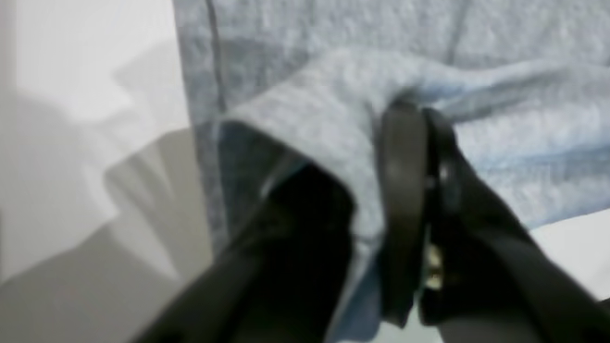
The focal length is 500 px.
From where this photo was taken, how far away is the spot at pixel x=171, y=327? Roughly 70 mm from the viewpoint.
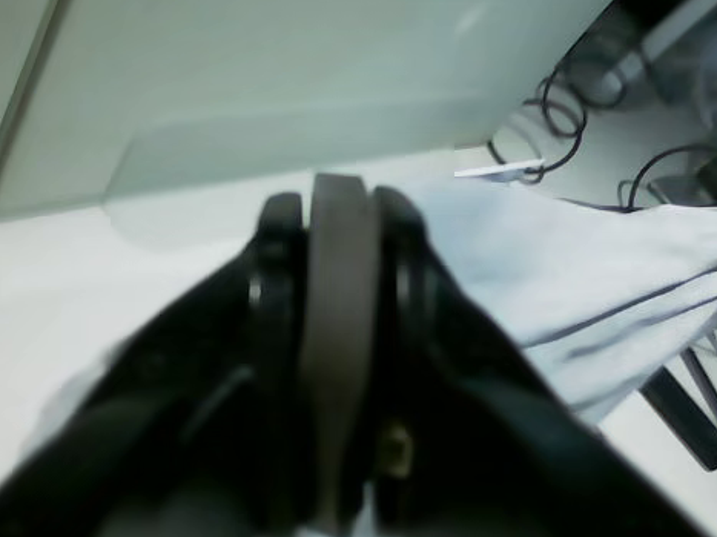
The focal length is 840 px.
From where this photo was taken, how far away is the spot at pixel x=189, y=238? Roughly 633 mm from the viewpoint.
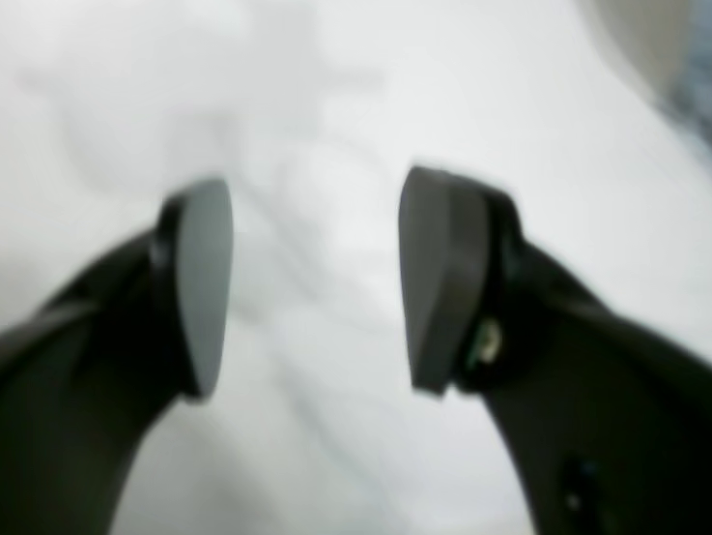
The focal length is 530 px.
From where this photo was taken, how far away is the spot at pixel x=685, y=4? Roughly 287 mm from the viewpoint.
